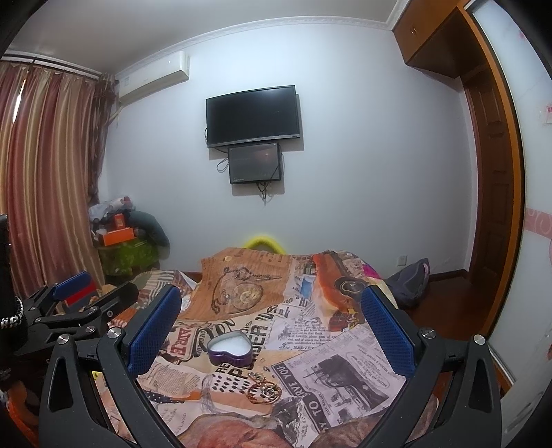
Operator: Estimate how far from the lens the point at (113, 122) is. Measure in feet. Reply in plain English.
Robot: The camera sees the point at (113, 122) at a depth of 5.6 feet.
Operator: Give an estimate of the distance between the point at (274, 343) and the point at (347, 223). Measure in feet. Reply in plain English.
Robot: The distance separating the point at (274, 343) and the point at (347, 223) is roughly 4.4 feet.
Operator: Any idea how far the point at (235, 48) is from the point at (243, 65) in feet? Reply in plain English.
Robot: Straight-line distance, the point at (235, 48) to the point at (243, 65): 0.8 feet.
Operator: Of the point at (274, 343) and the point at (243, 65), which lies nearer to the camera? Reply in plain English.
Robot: Checking the point at (274, 343) against the point at (243, 65), the one with less depth is the point at (274, 343).
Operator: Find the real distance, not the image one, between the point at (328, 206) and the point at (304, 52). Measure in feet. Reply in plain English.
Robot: The actual distance between the point at (328, 206) and the point at (304, 52) is close to 4.5 feet.
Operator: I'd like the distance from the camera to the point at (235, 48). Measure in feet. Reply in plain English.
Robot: The distance from the camera to the point at (235, 48) is 4.6 feet.
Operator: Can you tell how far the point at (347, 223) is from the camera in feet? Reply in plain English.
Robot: The point at (347, 223) is at a depth of 5.3 feet.
